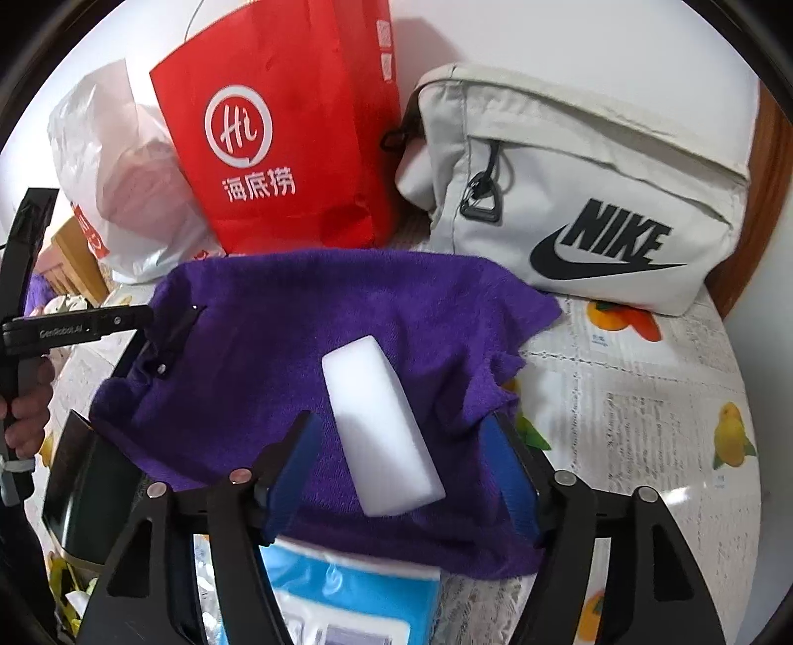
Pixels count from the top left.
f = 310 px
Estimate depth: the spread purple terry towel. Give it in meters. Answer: 0.228m.
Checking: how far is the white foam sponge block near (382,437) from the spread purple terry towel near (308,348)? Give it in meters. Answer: 0.131m.
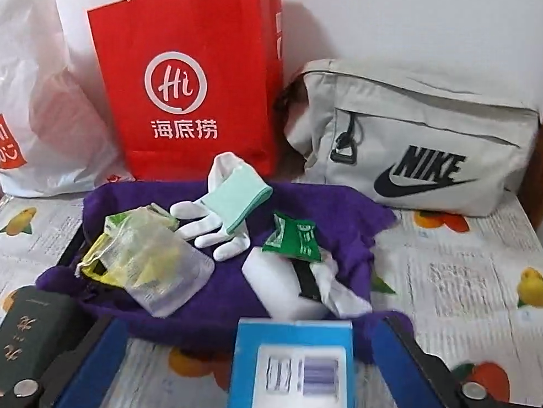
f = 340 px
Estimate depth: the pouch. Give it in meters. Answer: 0.339m.
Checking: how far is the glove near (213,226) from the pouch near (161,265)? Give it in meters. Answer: 0.088m.
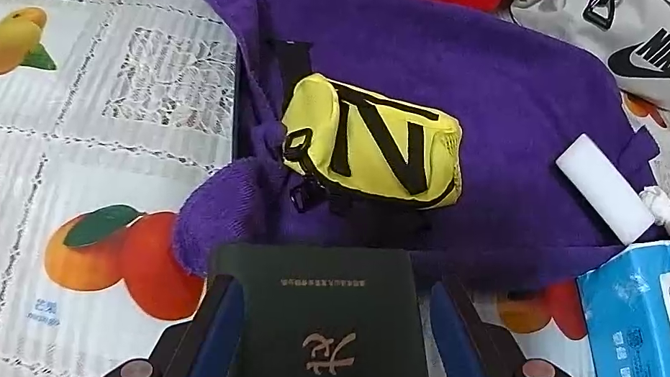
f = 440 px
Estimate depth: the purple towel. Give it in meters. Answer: 0.335m.
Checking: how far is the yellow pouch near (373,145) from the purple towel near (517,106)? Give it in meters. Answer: 0.160m.
